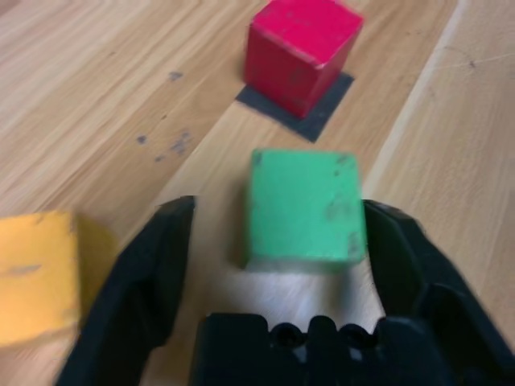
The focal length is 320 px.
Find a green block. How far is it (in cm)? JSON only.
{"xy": [306, 215], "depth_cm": 10.6}
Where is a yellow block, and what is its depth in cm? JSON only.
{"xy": [58, 255], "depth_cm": 9.5}
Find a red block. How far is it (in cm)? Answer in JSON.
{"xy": [301, 39], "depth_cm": 13.5}
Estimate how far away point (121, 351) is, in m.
0.071
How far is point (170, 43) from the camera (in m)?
0.177
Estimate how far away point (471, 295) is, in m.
0.074
